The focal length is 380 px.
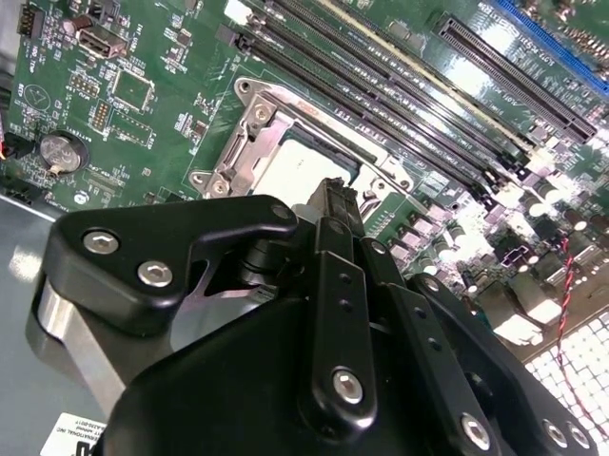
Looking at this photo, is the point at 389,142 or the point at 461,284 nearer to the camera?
the point at 389,142

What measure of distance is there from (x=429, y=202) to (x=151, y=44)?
0.15m

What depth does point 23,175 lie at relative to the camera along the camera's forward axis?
0.21 m

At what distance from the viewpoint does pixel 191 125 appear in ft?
0.61

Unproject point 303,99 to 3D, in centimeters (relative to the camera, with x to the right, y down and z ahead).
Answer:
(0.0, -5.9, 17.6)

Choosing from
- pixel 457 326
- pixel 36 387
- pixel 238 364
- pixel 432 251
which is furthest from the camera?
pixel 432 251

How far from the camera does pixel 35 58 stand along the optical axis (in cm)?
17.2

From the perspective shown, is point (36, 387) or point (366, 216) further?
point (366, 216)

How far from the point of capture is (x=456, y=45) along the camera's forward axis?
15.2cm

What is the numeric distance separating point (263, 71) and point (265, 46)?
0.042 feet

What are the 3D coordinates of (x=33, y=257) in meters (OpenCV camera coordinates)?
(-0.138, 0.017, 0.191)

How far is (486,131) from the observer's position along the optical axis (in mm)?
179

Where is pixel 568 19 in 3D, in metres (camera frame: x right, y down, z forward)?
(0.083, -0.065, 0.117)

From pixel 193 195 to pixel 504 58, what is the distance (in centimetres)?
16.2

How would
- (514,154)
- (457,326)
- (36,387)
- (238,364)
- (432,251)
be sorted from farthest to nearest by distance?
(432,251)
(514,154)
(36,387)
(457,326)
(238,364)

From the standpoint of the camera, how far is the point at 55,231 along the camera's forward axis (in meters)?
0.07

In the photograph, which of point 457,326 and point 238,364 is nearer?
point 238,364

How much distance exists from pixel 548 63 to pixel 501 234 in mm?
91

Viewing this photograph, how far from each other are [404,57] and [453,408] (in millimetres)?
144

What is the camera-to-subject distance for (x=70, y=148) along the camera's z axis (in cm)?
18.9

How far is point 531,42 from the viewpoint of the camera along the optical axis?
15.9cm

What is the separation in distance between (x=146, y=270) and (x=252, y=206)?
44mm

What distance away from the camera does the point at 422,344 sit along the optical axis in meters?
0.08
